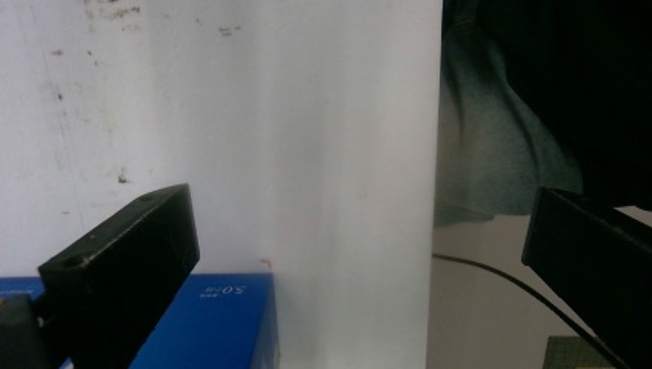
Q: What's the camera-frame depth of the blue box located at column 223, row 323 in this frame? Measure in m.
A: 0.225
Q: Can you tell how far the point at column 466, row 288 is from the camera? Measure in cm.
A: 103.9
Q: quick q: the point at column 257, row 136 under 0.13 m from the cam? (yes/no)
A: no
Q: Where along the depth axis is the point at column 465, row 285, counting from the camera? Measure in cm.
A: 103.7
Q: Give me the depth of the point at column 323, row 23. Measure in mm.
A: 247
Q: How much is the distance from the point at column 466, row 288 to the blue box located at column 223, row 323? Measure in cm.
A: 98.7
